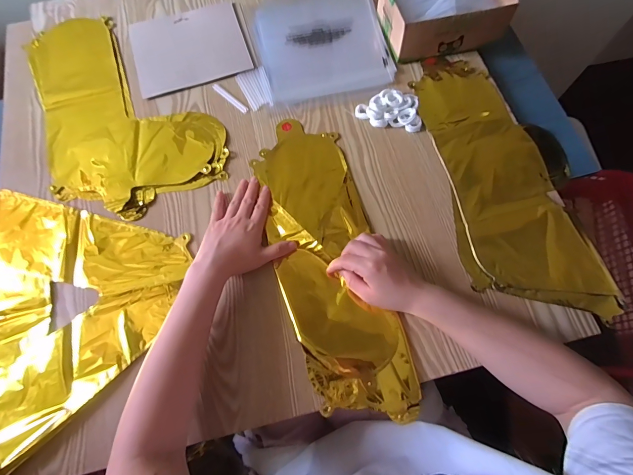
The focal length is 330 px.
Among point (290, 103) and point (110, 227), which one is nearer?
point (110, 227)

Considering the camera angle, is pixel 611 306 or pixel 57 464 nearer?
pixel 57 464

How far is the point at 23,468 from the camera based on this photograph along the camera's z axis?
15.14 inches

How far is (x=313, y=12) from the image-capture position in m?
0.616

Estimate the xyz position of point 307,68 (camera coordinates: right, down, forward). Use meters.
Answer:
(-0.016, -0.291, 0.572)

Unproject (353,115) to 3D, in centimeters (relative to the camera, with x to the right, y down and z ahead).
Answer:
(6.0, -19.6, 53.3)

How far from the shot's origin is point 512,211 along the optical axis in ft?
1.533

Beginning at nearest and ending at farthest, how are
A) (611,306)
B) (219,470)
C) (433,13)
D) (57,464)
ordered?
(57,464), (611,306), (433,13), (219,470)

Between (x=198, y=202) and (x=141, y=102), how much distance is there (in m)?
0.222

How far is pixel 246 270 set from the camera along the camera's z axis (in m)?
0.423

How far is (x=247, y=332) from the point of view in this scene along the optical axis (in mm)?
427

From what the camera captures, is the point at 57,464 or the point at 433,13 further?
the point at 433,13

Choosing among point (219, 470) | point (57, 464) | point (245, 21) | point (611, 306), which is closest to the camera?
point (57, 464)

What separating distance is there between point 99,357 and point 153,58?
50.1 cm

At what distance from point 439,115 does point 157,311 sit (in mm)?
506

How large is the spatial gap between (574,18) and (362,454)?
166.4cm

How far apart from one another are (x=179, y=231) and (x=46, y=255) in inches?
7.34

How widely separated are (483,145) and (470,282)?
219 mm

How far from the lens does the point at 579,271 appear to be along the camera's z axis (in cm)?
44.1

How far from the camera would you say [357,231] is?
1.532 feet

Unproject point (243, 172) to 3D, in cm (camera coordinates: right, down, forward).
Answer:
(-11.1, -9.9, 50.6)

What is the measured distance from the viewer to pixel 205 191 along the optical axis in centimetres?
50.1

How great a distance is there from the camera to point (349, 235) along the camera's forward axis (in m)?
0.465
